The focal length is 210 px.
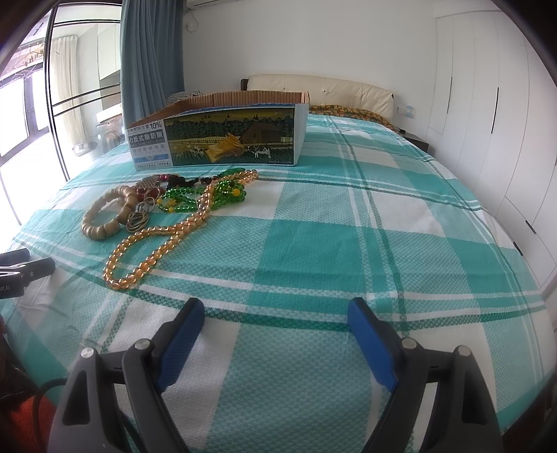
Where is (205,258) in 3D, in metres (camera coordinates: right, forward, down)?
(-0.050, 0.151, 0.013)

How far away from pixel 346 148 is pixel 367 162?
62 millimetres

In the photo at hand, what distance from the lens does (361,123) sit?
60.0 centimetres

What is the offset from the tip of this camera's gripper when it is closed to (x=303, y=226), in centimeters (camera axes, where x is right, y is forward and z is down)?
(2.3, 4.9, -4.9)

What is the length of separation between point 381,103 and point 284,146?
2435 millimetres

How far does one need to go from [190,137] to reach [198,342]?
26.6cm

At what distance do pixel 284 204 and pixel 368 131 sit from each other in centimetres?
46.3

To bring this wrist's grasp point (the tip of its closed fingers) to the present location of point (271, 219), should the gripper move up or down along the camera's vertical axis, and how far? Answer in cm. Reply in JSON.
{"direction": "up", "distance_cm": 5.5}

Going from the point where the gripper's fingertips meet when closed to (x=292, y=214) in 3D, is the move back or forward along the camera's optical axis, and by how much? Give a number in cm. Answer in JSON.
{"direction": "forward", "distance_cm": 6.2}

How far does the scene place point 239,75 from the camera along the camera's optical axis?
1.94 meters

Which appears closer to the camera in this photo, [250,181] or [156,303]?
[156,303]

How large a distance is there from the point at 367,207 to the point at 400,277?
0.298 feet

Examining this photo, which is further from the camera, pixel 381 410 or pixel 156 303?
pixel 156 303

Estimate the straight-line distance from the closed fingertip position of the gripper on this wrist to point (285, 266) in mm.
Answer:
26

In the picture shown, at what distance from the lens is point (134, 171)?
302 mm

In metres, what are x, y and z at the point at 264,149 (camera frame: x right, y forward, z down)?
(-0.014, 0.265, -0.121)

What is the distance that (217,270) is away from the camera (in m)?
0.14

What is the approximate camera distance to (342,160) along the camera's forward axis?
301 millimetres

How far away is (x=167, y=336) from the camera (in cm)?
7.3

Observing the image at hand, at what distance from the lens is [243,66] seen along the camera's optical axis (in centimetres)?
186.1

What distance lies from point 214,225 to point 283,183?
101mm

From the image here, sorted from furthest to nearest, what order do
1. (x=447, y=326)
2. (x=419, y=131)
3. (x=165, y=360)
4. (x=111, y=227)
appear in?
1. (x=419, y=131)
2. (x=111, y=227)
3. (x=447, y=326)
4. (x=165, y=360)

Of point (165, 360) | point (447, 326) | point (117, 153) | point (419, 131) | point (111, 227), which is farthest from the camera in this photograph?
point (419, 131)

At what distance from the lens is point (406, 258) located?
0.15 meters

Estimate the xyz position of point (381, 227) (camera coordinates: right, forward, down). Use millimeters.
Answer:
(97, 178, -13)

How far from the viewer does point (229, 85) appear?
2.04 m

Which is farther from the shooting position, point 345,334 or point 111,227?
point 111,227
